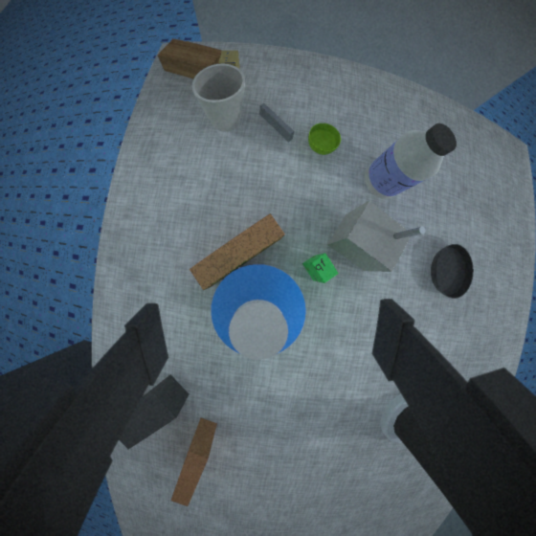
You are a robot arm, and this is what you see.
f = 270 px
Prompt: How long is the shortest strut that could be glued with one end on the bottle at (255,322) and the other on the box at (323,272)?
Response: Around 3.1 cm

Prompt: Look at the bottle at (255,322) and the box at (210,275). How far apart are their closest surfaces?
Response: Around 0.5 cm

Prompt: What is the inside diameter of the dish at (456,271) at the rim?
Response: Around 7.7 cm

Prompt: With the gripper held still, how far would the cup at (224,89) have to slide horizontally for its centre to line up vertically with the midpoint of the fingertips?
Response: Around 23.5 cm

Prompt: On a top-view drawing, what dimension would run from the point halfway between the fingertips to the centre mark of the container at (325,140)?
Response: Around 21.2 cm

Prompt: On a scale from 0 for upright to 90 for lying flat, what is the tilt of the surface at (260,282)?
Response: Around 29 degrees

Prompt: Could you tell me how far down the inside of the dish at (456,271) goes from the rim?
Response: Around 1.5 cm

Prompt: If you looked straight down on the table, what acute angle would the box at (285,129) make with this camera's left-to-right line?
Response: Around 49 degrees

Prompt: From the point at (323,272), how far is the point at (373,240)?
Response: Around 6.1 cm

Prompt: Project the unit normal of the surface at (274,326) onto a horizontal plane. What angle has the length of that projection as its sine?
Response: Around 0 degrees

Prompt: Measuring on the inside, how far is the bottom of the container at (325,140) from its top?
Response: Around 1.5 cm

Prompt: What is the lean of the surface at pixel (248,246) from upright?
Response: Around 90 degrees

